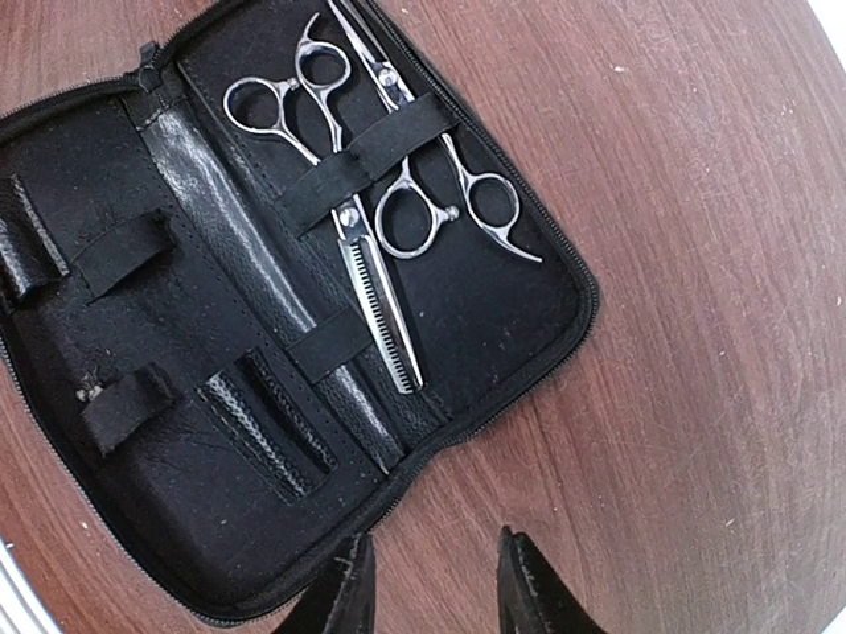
Would pulling the black case near (198, 369) to the right bring it closer to the centre of the photo?
1) yes
2) no
=> 1
If this photo were rotated 90 degrees clockwise, would the black case near (198, 369) end up nearer the bottom or top?
1) top
2) bottom
=> 1
